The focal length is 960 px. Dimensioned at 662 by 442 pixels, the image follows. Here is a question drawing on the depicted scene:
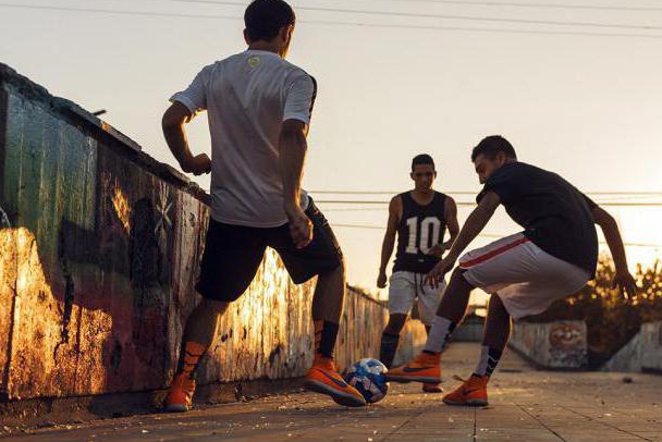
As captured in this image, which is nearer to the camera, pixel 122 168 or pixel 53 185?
pixel 53 185

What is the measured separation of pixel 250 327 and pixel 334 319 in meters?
2.39

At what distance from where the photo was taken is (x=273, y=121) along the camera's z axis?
207 inches

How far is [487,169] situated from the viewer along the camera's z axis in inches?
266

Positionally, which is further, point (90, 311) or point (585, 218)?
point (585, 218)

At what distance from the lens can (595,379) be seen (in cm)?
1725

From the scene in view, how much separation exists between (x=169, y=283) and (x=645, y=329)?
23119mm

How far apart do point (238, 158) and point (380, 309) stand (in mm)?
21130

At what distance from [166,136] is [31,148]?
50.2 inches

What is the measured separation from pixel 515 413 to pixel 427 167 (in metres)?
4.28

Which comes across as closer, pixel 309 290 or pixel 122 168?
pixel 122 168

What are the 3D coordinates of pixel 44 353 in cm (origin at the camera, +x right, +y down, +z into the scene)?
(-122, 56, 409)

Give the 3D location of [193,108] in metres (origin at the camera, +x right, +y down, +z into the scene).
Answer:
(-0.76, -0.62, 5.33)

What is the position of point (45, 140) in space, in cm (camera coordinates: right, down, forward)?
(-124, -35, 419)

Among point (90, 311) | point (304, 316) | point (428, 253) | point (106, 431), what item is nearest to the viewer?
point (106, 431)

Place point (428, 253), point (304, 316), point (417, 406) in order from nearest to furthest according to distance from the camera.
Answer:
1. point (417, 406)
2. point (428, 253)
3. point (304, 316)

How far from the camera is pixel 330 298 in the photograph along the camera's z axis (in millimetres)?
5625

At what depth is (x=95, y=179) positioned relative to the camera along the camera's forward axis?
4.74 metres

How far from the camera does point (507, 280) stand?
20.6 feet

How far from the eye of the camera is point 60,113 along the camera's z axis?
4378 mm

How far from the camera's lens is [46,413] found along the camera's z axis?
165 inches

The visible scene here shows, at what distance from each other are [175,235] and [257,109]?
3.97 feet

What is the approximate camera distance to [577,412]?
19.1ft
